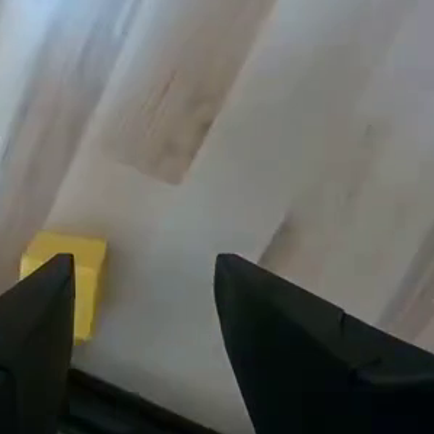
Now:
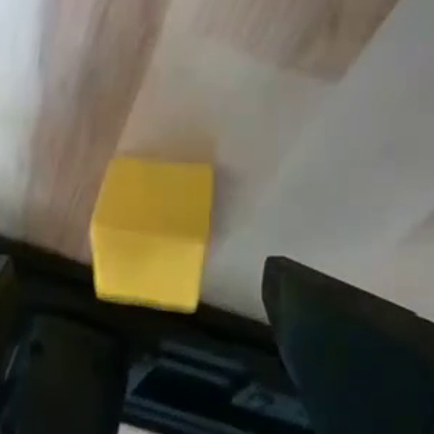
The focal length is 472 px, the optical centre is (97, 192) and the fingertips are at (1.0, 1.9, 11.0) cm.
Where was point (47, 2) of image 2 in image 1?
[13, 127]
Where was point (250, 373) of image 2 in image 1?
[133, 432]
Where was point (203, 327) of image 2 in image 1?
[94, 391]
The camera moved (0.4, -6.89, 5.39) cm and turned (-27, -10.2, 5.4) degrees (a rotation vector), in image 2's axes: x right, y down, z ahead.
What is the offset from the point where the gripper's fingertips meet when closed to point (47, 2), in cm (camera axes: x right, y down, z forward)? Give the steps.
Match in image 1: (13, 127)
Lens distortion: small
Corrected for the turn = (13, 127) rotated by (27, 10.2, -5.4) degrees = (73, -126)
Shift in y = -126 - 2 = -128 px
Pixels from centre = -126 - 192 = -318 px
Depth = (focal length × move down - pixels from centre × move ahead) / shift = (472 × (-6.89) - (-318) × 5.39) / (-128) = (-3252.08 - (-1714.02)) / (-128) = -1538.06 / (-128) = 12.0 cm
Right of the camera = (x - centre x) × depth / focal length = (47 - 97) × 12.0 / 472 = -1.3 cm
Down from the camera = (y - centre y) × depth / focal length = (2 - 192) × 12.0 / 472 = -4.8 cm
From the fingertips = (right, down, depth) - fingertips = (-1.3, -4.8, 12.0) - (1.0, 1.9, 11.0) = (-2.3, -6.7, 1.0) cm
Between the fingers? no
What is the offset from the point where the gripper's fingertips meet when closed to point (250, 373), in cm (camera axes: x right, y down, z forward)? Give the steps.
Match in image 1: (133, 432)
Lens distortion: small
Corrected for the turn = (133, 432) rotated by (27, 10.2, -5.4) degrees = (223, 187)
Shift in y = 187 - 373 = -186 px
Pixels from centre = 187 - 192 = -5 px
Depth = (focal length × move down - pixels from centre × move ahead) / shift = (472 × (-6.89) - (-5) × 5.39) / (-186) = (-3252.08 - (-26.95)) / (-186) = -3225.13 / (-186) = 17.3 cm
Right of the camera = (x - centre x) × depth / focal length = (250 - 97) × 17.3 / 472 = 5.6 cm
Down from the camera = (y - centre y) × depth / focal length = (373 - 192) × 17.3 / 472 = 6.6 cm
From the fingertips = (right, down, depth) - fingertips = (5.6, 6.6, 17.3) - (1.0, 1.9, 11.0) = (4.6, 4.7, 6.3) cm
Between the fingers? no
